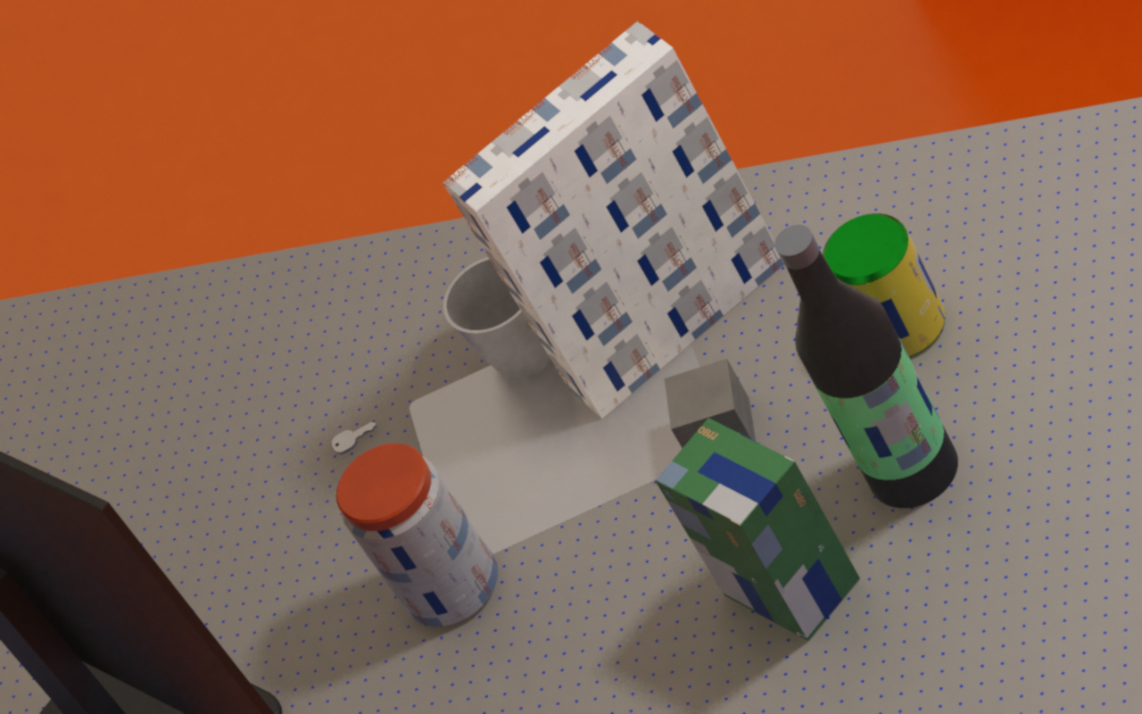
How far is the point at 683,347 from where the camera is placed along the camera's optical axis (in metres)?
3.358

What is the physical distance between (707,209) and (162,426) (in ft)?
1.886

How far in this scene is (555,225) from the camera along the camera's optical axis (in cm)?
320.1

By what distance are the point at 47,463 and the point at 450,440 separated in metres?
0.409

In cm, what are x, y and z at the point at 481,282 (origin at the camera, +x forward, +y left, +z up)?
(340.8, 7.8, 6.5)

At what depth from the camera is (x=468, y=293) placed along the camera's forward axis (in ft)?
11.174

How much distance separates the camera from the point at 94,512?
109.75 inches

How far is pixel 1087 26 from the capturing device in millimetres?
4669

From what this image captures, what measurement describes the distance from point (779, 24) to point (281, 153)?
67.9cm

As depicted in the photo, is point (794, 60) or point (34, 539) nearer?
point (34, 539)

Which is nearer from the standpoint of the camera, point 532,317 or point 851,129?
point 532,317

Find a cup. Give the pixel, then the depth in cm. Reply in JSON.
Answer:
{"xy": [493, 321], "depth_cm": 343.1}

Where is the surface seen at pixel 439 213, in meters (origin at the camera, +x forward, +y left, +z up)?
(4.886, 0.164, 0.178)

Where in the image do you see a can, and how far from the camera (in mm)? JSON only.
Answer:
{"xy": [888, 276], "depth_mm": 3184}

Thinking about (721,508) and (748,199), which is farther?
(748,199)

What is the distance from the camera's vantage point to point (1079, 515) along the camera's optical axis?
3.095 meters

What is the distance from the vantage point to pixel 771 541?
9.962ft

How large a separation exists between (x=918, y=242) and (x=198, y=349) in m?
0.689

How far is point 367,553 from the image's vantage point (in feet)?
10.533
